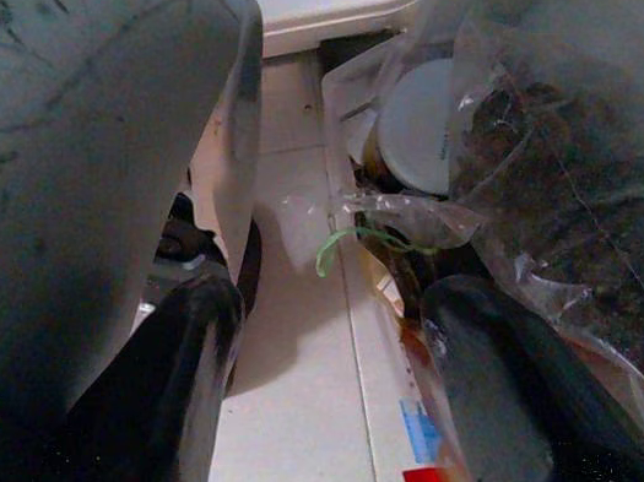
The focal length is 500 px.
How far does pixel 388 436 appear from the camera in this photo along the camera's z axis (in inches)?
21.12

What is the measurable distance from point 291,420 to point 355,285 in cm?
16.6

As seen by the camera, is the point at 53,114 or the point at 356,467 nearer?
the point at 53,114

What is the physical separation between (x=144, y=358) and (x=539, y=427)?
0.175 feet

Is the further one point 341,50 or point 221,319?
point 341,50

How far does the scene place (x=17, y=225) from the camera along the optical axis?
65mm

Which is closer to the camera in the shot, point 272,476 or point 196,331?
point 196,331

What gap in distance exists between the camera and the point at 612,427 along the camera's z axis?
6.1 centimetres

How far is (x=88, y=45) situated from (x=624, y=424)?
9.4cm

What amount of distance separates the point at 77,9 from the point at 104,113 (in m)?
0.02

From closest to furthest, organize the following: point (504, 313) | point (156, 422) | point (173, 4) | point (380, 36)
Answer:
point (156, 422)
point (504, 313)
point (173, 4)
point (380, 36)

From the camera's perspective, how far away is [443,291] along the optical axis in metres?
0.10

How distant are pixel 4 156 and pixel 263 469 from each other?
544 millimetres

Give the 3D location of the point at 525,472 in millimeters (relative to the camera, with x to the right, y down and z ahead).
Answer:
(27, 30, 65)

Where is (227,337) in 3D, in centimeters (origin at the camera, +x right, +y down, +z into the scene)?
(-1.7, 1.7, 8.8)

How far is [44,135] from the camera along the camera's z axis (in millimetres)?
69

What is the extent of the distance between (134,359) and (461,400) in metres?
0.06

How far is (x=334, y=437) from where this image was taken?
21.27 inches

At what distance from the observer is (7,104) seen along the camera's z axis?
0.213ft

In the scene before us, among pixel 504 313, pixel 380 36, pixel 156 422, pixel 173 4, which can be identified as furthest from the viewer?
pixel 380 36

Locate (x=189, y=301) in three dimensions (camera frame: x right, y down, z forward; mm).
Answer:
(-22, 10, 82)

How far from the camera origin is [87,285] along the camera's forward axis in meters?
0.08

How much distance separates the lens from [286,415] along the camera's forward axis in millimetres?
545
